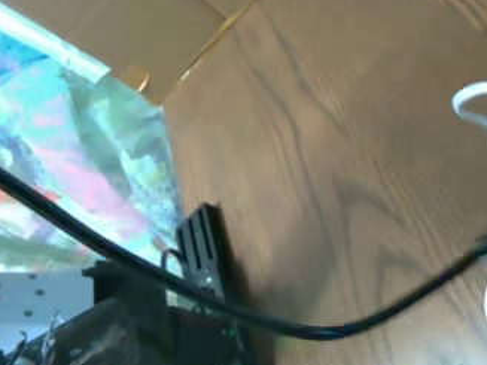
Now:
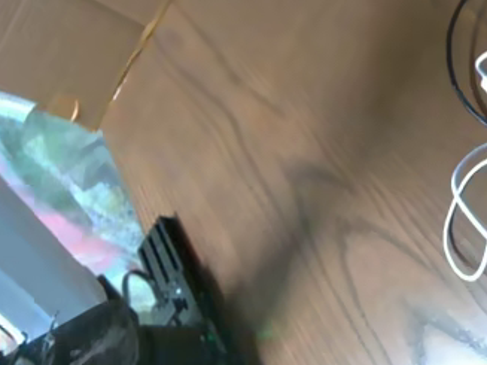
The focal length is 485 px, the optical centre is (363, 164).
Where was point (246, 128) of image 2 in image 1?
[306, 138]
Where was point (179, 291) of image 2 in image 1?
[209, 279]
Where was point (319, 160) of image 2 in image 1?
[374, 186]
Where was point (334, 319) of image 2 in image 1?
[357, 345]
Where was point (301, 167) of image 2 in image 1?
[354, 189]
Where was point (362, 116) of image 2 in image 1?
[425, 154]
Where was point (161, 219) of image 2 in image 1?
[205, 206]
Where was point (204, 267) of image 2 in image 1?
[237, 262]
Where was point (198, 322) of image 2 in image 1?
[222, 315]
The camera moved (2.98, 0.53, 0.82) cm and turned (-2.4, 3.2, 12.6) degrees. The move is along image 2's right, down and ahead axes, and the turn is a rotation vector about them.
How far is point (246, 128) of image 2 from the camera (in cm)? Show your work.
In image 1: (306, 138)
Lens distortion: small
Without the rotation = (306, 138) rotated by (2.4, -3.2, -12.6) degrees = (272, 134)
Parallax in x = 272 - 246 = 26 px
Pixels from centre = 272 - 363 = -91 px
Depth = (focal length * move right - pixels from centre * move ahead) / parallax = (485 * 2.98 - (-91) * 0.82) / 26 = (1445.3 - (-74.62)) / 26 = 1519.92 / 26 = 58.5 cm
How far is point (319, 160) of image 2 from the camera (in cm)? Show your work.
In image 1: (374, 186)
Lens distortion: small
Without the rotation = (374, 186) rotated by (2.4, -3.2, -12.6) degrees = (349, 166)
Parallax in x = 349 - 319 = 30 px
Pixels from centre = 349 - 363 = -14 px
Depth = (focal length * move right - pixels from centre * move ahead) / parallax = (485 * 2.98 - (-14) * 0.82) / 30 = (1445.3 - (-11.48)) / 30 = 1456.78 / 30 = 48.6 cm
